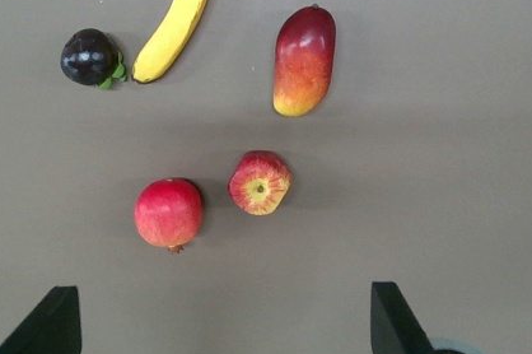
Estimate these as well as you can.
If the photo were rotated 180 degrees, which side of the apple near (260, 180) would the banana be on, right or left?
right
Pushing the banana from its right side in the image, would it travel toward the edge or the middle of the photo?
the edge
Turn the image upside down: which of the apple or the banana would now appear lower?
the banana
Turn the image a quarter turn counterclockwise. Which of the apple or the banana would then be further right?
the apple
